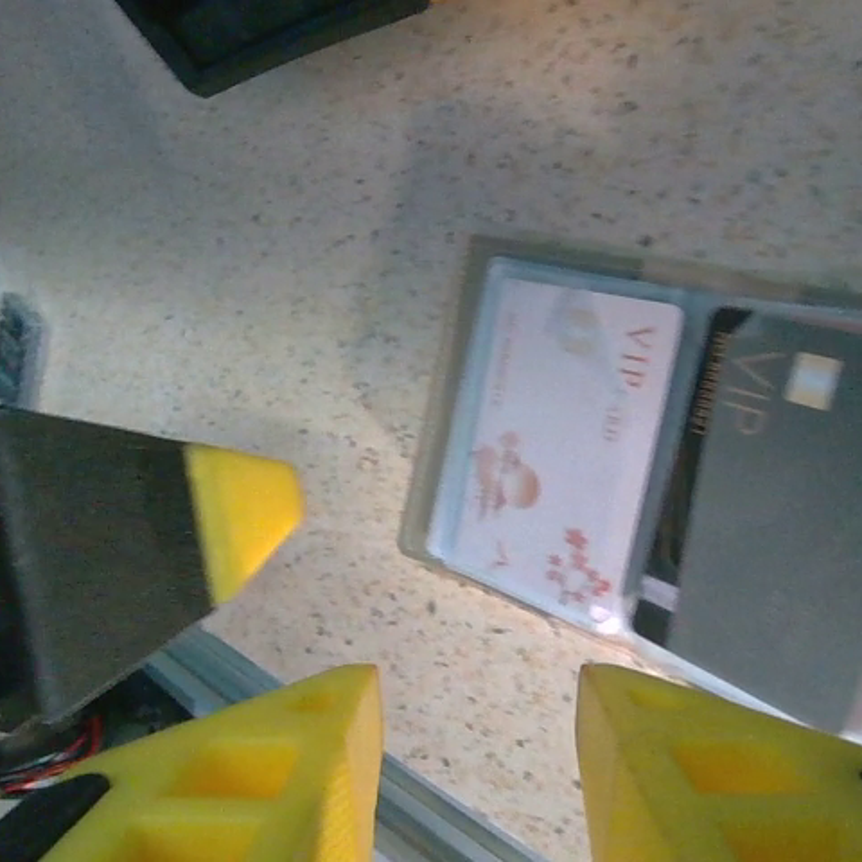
Would the gripper fingertips be able to reach the pale VIP card located at x=579, y=367 by moving at most 200 millimetres in a straight line? Answer yes or no. -> Yes.
Which way must the pale VIP card located at x=579, y=367 move to reach the dark VIP card located at x=821, y=426, left or right? -> right
